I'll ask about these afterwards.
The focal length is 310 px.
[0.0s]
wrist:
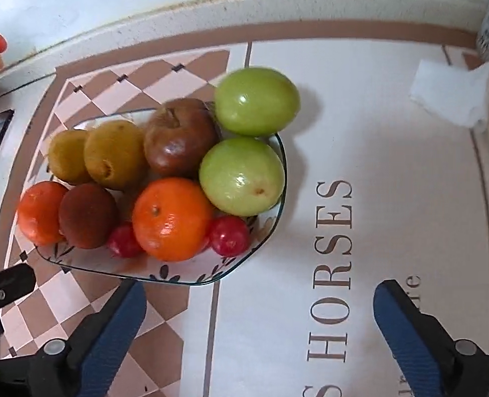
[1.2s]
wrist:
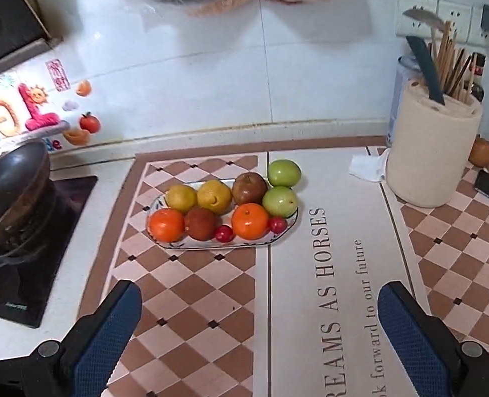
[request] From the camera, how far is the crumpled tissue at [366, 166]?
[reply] 60.3 cm
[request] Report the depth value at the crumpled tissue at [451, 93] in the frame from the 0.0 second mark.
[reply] 23.4 cm
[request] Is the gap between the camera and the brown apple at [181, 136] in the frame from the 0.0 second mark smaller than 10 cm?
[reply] no
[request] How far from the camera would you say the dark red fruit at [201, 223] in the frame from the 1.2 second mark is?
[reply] 50.4 cm
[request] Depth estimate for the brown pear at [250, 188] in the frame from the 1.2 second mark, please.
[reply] 53.1 cm
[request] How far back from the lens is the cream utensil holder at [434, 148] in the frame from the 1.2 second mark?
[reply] 43.0 cm
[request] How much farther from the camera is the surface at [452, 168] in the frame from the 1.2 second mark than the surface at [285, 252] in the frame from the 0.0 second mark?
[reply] 21.0 cm
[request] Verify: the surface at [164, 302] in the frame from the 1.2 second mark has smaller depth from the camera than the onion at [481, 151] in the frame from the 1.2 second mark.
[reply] yes
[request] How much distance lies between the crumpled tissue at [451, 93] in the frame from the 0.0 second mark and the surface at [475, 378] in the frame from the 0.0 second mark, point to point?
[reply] 27.1 cm
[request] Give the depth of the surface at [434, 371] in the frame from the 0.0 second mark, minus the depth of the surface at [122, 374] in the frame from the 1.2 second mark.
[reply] -32.4 cm
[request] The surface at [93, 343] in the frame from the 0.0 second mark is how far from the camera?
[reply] 7.6 cm
